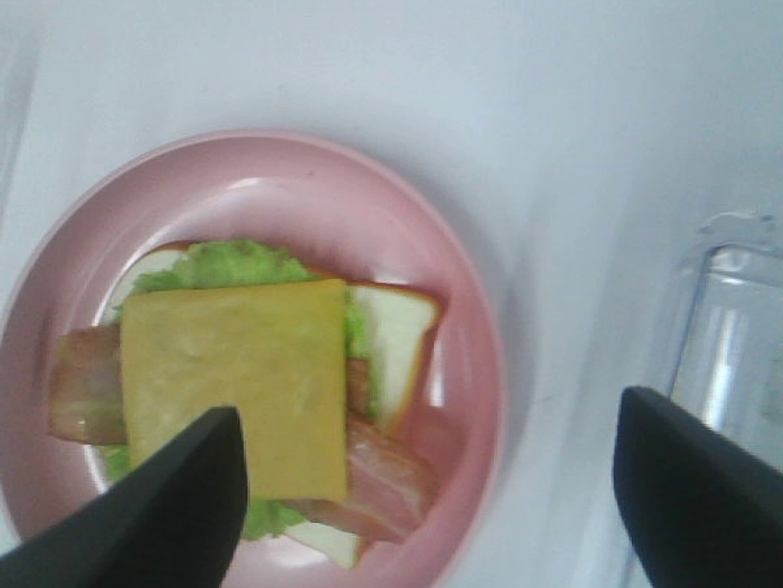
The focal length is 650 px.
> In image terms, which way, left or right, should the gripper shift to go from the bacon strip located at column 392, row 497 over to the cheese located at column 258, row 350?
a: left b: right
a
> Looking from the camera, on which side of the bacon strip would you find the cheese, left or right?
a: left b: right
a
